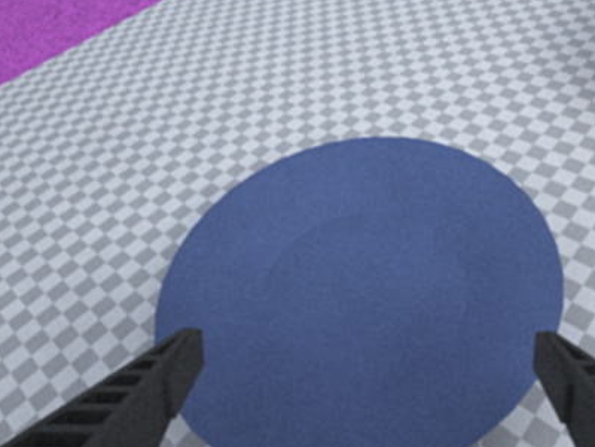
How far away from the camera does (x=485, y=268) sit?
0.652 ft

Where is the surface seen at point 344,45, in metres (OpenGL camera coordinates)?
(0.033, 0.123, -0.354)

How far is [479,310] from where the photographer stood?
19.0 centimetres

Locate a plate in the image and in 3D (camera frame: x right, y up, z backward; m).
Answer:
(362, 310), at (0.026, -0.034, -0.207)

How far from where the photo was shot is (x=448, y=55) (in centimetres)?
31.7

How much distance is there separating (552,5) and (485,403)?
0.288 meters

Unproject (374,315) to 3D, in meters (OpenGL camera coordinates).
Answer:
(0.030, -0.035, -0.204)

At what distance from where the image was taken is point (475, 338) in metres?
0.182

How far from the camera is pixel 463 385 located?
16.8 centimetres

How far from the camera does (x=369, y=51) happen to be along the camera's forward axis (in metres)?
0.342

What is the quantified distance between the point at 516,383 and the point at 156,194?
0.677ft

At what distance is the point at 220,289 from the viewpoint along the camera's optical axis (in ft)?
0.731

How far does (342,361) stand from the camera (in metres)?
0.195
